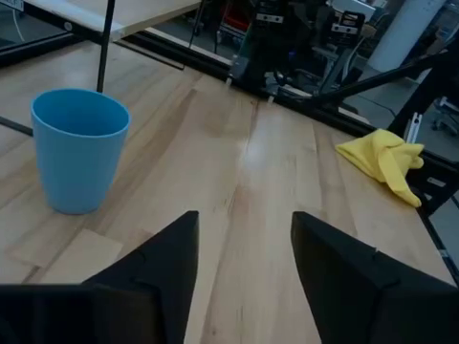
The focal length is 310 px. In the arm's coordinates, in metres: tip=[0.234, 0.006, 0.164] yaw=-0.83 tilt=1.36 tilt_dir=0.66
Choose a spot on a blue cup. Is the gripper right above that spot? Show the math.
Blue cup: at (82, 148)
Where the gripper would land: below the image
Error right in the image ≈ -0.102 m
Error up in the image ≈ 0.139 m
Image right, in the arm's axes = (cos(yaw), sin(yaw)) = (cos(-0.83), sin(-0.83)) = (0.675, -0.738)
Image up, in the arm's axes = (-sin(yaw), cos(yaw)) = (0.738, 0.675)
Move = error right × image right + error up × image up = -0.102 × (0.675, -0.738) + 0.139 × (0.738, 0.675) = (0.034, 0.169) m
Target = tip + move = (0.234, 0.006) + (0.034, 0.169) = (0.268, 0.175) m
Distance to move = √(0.034² + 0.169²) = 0.172 m
Lined up (within 0.02 m)? 0.172 ≥ 0.02, so no
